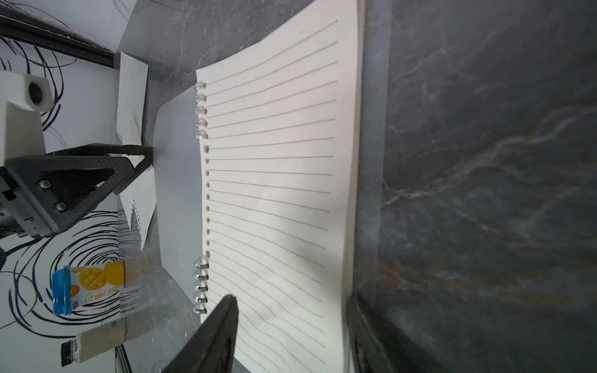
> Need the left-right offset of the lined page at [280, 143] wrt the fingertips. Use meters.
0.008 m left.
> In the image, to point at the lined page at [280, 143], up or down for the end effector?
Up.
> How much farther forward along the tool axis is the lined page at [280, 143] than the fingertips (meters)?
0.054 m.
